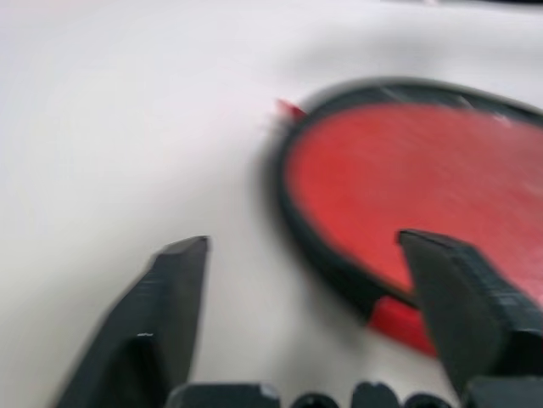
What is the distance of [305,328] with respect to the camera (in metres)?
0.127

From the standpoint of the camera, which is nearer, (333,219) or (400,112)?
(333,219)

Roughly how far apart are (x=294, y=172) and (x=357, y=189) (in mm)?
34

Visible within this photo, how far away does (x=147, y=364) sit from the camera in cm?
6.2

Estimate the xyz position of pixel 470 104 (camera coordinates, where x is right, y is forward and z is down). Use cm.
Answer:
(13.9, 23.3, -7.2)

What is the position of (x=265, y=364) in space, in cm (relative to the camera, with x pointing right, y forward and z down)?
(-0.3, 11.6, 5.5)

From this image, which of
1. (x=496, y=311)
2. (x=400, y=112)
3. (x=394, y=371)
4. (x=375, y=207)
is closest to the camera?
(x=496, y=311)

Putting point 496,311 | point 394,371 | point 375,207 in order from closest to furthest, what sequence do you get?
point 496,311, point 394,371, point 375,207

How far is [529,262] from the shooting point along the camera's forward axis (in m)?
0.147

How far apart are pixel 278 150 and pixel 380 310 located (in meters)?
0.108

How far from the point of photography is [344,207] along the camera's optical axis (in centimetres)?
16.1

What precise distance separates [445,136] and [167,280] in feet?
0.658

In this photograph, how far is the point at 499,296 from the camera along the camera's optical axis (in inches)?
2.51

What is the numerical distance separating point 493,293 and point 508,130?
19.9 centimetres

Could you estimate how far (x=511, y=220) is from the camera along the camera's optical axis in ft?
0.538

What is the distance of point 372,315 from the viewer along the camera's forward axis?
0.126 m

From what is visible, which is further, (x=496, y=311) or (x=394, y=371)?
(x=394, y=371)

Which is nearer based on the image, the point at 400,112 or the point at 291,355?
the point at 291,355

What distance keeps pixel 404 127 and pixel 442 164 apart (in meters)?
0.036

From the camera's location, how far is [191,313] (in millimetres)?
81

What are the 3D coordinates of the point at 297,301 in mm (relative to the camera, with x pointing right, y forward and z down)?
(10, 134, 38)

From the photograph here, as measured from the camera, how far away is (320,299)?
136 mm

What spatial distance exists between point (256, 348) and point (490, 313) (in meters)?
0.080
